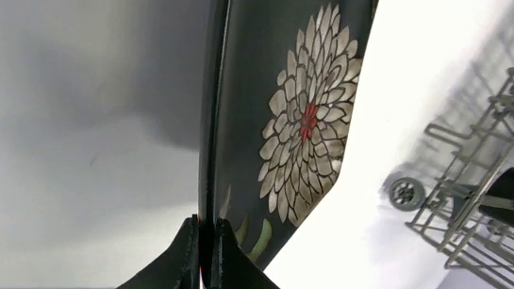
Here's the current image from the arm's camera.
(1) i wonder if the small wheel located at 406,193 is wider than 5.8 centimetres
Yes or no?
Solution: no
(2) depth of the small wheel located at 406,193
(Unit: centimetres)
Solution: Around 37.7 centimetres.
